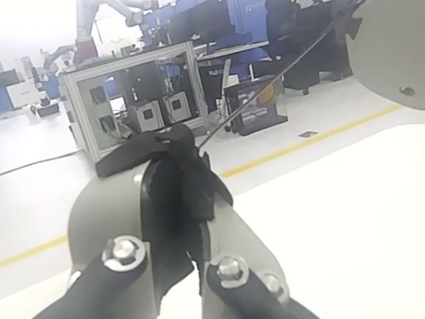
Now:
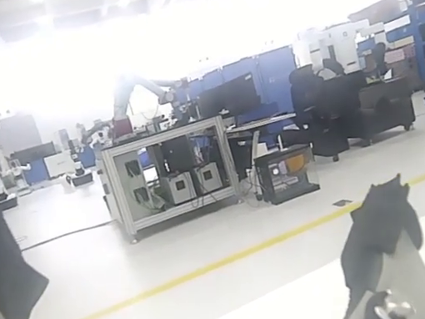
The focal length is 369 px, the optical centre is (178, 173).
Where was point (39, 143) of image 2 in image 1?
[0, 70]
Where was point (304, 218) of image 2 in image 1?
[268, 148]
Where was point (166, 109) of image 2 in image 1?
[134, 34]
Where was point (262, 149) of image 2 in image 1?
[234, 80]
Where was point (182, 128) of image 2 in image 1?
[150, 53]
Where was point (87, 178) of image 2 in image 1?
[53, 108]
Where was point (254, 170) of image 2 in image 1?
[224, 101]
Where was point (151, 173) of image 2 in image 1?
[118, 103]
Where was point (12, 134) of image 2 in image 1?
out of view
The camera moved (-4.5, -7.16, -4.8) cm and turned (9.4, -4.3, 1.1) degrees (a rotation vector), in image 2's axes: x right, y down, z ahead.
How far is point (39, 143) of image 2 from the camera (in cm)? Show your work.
Same point in image 1: (0, 70)
Lens distortion: small
Corrected for the turn = (0, 70) rotated by (-9.4, 4.3, -1.1) degrees = (36, 138)
Shift in y = 138 − 143 = -5 px, too small to triangulate
Depth ≈ 711.5 cm
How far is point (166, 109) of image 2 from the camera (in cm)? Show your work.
Same point in image 1: (134, 34)
Lens distortion: small
Corrected for the turn = (134, 34) rotated by (-9.4, 4.3, -1.1) degrees = (161, 101)
Shift in y = 101 − 109 = -8 px, too small to triangulate
Depth ≈ 428.3 cm
